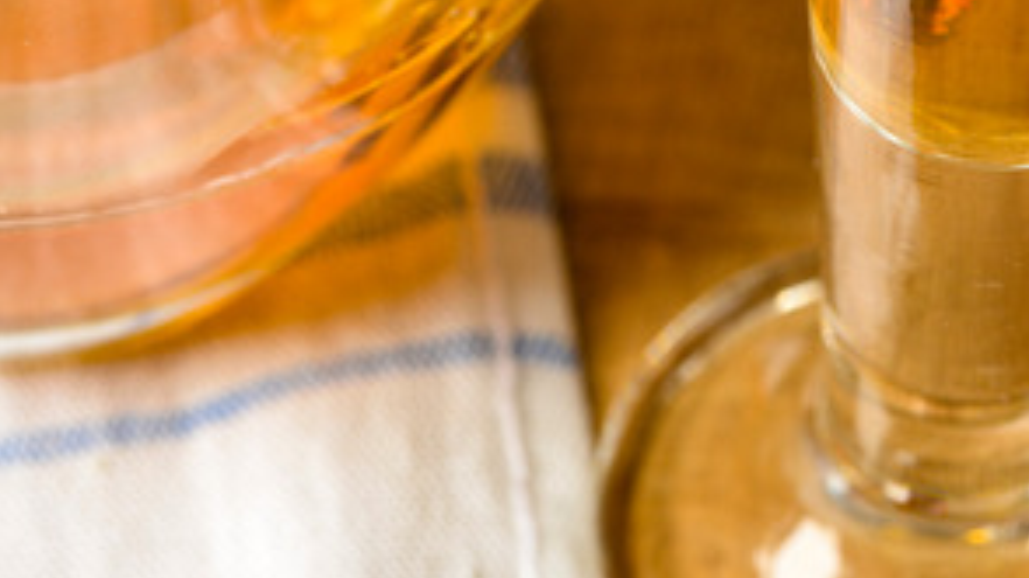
What's the z-distance of the stemmed shot glass at (981, 187) from the camera?
Answer: ~351 mm
What's the z-distance of the glass stem at (964, 327) from the camera?
Answer: ~367 mm
The point at (617, 197) or the point at (187, 54), which one's closer?
Answer: The point at (187, 54)
